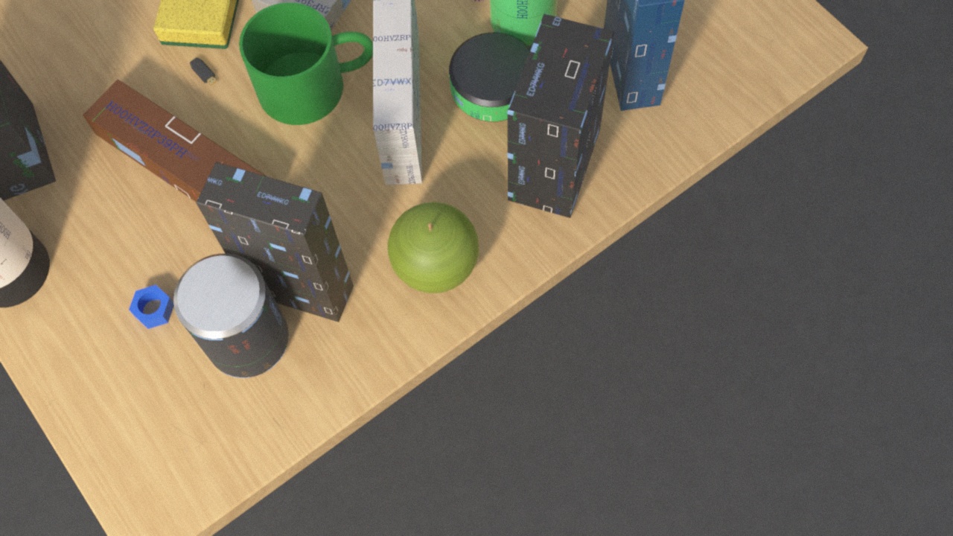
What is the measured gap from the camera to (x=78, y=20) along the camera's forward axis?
112.7cm

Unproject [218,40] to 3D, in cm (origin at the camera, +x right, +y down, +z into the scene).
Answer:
(-25.7, -22.6, 109.3)

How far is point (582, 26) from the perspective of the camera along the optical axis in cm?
91.4

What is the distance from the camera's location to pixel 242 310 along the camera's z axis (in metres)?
0.874

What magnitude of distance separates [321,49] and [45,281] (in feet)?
1.120

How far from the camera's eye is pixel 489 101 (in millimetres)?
1033

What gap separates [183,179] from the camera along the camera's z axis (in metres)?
1.006

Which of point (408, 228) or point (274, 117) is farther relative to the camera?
point (274, 117)

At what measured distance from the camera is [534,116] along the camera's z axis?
881mm

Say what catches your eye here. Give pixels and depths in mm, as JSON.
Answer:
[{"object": "plug", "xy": [203, 71], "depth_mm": 1090}, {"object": "mug", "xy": [293, 52], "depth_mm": 1098}]

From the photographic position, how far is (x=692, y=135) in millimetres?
1052

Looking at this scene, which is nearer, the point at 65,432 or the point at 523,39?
the point at 65,432

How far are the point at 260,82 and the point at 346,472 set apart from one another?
713 mm

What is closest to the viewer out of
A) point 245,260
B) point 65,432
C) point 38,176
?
point 245,260

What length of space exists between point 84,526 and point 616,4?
1.050 meters

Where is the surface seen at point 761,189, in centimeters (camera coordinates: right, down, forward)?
(44.5, -12.3, 171.7)

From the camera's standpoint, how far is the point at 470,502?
153.3 cm

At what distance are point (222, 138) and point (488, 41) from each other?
274 millimetres
